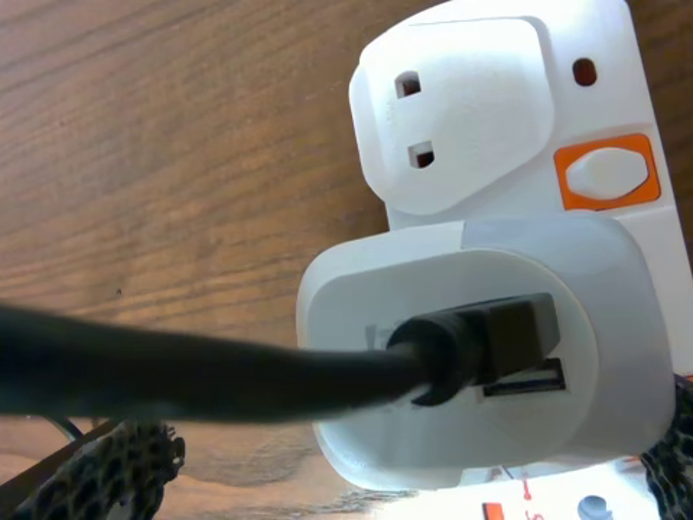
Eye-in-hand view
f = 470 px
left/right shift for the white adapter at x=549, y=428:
2.7 centimetres right
